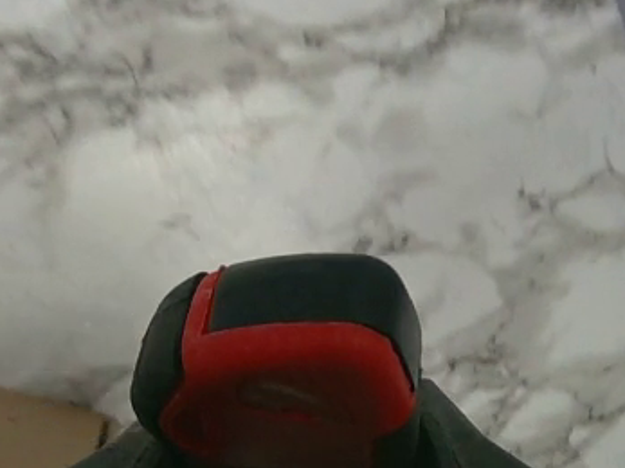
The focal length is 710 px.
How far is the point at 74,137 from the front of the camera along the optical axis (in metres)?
0.308

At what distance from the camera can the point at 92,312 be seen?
309 mm

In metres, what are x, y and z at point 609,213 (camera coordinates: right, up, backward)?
(0.156, 0.011, -0.366)

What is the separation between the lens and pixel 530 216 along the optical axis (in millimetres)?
356

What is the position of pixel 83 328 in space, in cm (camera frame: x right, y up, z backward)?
(-9.9, -4.1, -30.8)

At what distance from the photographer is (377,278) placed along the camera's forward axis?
0.258ft

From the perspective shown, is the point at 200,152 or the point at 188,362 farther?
the point at 200,152

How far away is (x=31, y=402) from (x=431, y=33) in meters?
0.248

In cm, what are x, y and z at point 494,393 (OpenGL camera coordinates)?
(9.3, -8.1, -35.1)

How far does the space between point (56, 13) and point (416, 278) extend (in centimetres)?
19.7

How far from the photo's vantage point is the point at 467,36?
349 millimetres

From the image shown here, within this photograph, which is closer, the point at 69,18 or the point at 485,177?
the point at 69,18

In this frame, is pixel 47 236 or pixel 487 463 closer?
pixel 487 463

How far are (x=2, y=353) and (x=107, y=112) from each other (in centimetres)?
11.2

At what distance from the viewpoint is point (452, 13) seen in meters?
0.347

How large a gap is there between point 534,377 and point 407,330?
0.302 meters

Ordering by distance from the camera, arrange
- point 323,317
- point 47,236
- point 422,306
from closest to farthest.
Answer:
point 323,317
point 47,236
point 422,306

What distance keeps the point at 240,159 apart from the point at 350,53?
72 mm

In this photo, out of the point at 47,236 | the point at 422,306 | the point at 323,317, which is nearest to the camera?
the point at 323,317

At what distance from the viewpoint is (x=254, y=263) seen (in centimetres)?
8.4

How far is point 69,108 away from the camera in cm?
30.8

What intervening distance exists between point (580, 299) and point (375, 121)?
0.468ft

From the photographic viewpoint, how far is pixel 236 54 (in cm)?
32.4
